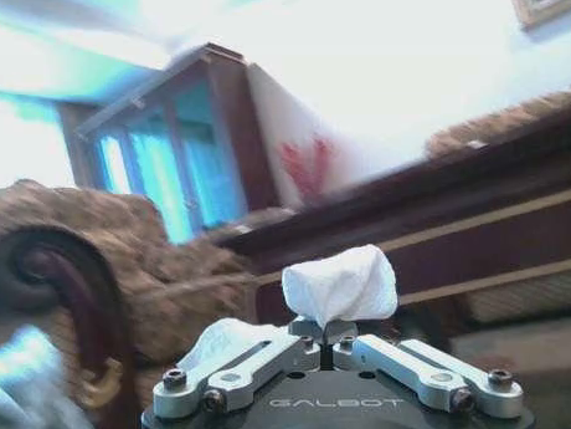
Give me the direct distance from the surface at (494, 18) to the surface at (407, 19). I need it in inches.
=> 20.5 inches
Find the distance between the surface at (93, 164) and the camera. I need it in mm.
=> 4211 millimeters
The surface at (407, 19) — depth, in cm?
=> 300.5 centimeters
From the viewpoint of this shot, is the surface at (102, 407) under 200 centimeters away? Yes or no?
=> yes
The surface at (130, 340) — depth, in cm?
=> 120.9 centimeters
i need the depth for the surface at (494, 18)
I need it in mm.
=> 2722 millimeters
